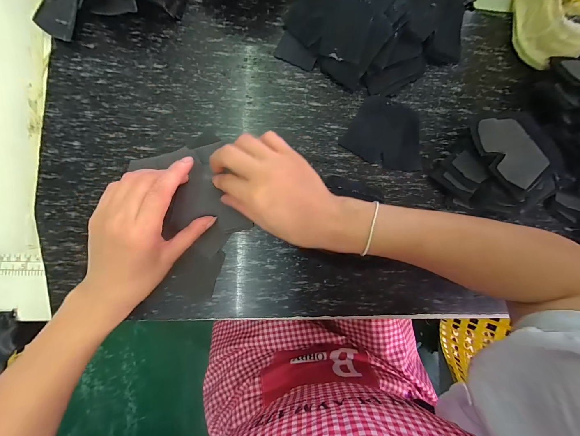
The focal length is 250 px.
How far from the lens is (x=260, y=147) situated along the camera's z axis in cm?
21.9

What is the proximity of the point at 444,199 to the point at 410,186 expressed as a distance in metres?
0.04

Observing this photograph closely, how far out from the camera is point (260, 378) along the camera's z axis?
38.9cm

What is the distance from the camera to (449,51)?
313 mm

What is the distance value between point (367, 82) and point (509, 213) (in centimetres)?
23.0

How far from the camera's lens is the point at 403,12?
0.28 meters

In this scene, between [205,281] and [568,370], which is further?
[205,281]

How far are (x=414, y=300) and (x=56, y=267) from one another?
39.6 centimetres

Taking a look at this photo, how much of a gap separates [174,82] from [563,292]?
16.57 inches

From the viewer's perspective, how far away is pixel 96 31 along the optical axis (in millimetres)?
285

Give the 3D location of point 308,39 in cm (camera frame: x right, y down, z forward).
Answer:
(2.2, -20.9, 29.6)

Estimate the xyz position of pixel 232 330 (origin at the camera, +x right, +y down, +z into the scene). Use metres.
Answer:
(-0.109, 0.211, 0.474)

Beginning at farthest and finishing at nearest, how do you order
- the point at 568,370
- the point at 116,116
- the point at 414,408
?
the point at 116,116 → the point at 414,408 → the point at 568,370

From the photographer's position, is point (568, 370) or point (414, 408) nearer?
point (568, 370)

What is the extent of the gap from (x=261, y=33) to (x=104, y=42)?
17.8 centimetres

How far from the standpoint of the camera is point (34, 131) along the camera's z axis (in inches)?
10.74

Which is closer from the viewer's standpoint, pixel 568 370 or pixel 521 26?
pixel 568 370

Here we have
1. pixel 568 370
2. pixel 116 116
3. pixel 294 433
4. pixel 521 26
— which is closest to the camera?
pixel 568 370

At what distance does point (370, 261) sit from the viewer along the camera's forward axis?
295 mm

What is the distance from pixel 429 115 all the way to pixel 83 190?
410mm

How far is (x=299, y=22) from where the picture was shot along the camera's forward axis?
29.7 centimetres

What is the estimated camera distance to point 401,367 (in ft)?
1.28

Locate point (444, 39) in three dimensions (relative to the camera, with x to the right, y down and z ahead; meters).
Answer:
(0.189, -0.219, 0.310)
